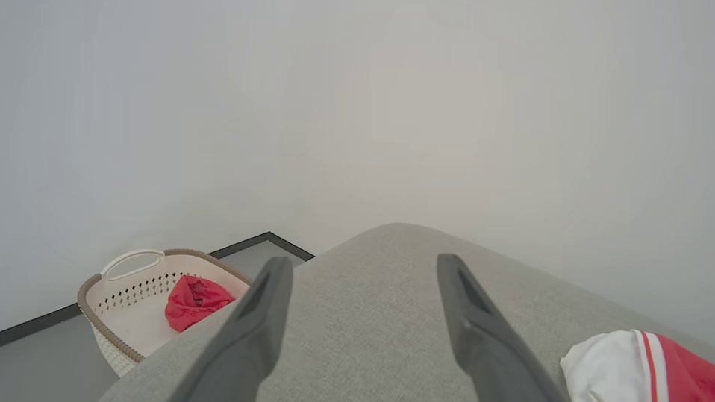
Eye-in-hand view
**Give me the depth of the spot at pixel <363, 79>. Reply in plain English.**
Close to 29.9 in.

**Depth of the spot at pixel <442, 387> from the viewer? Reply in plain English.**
Looks like 10.8 in.

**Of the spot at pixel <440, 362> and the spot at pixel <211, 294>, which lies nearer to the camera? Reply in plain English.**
Closer: the spot at pixel <440, 362>

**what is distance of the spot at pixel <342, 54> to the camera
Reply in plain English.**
Roughly 30.2 in from the viewpoint.

